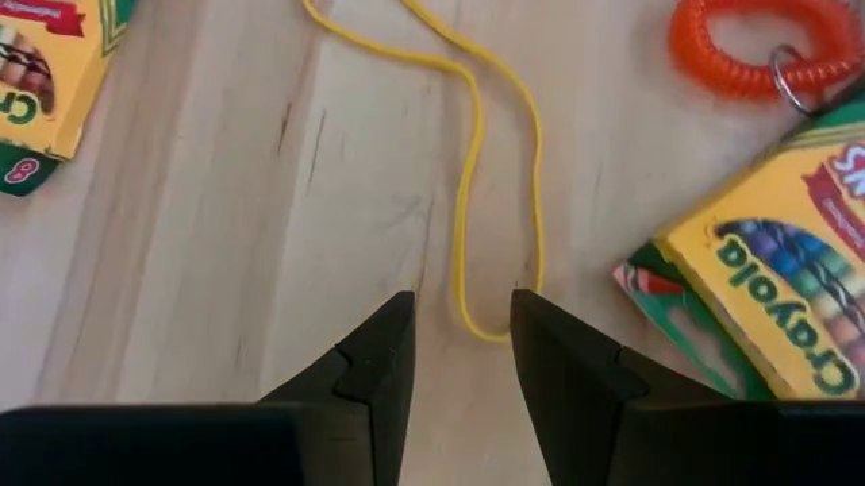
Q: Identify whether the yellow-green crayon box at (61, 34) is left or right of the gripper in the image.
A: Left.
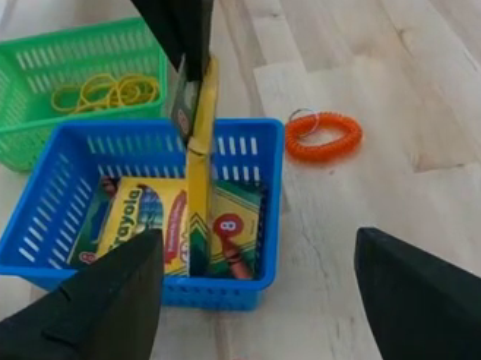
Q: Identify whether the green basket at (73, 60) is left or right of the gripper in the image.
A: Left.
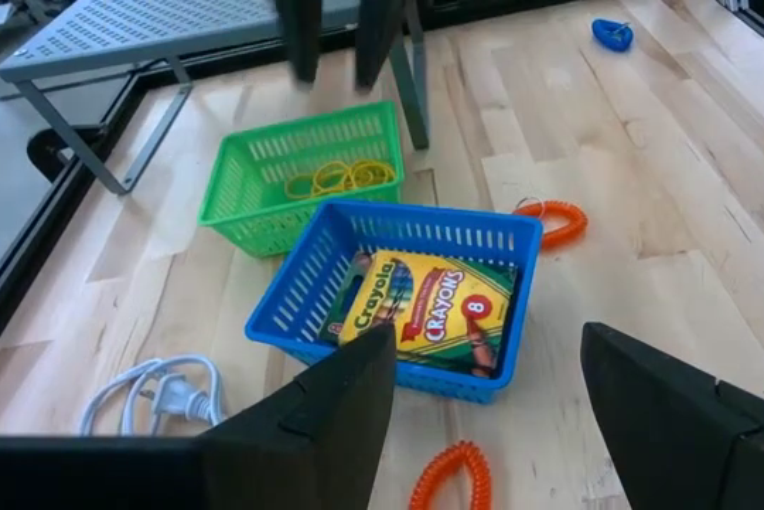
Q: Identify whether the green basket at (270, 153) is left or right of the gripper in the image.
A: Left.
